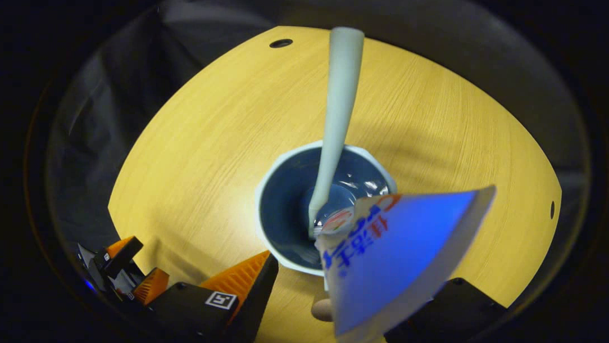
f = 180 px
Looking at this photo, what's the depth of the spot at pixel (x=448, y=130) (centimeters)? The spot at pixel (x=448, y=130) appears at a camera distance of 17 centimeters.
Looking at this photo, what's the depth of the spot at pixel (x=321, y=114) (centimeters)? The spot at pixel (x=321, y=114) appears at a camera distance of 21 centimeters.
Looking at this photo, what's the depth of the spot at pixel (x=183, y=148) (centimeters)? The spot at pixel (x=183, y=148) appears at a camera distance of 23 centimeters.
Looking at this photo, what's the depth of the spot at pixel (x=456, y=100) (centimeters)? The spot at pixel (x=456, y=100) appears at a camera distance of 19 centimeters.
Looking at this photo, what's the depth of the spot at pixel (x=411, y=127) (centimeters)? The spot at pixel (x=411, y=127) appears at a camera distance of 18 centimeters.
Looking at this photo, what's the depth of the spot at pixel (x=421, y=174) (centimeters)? The spot at pixel (x=421, y=174) appears at a camera distance of 17 centimeters.
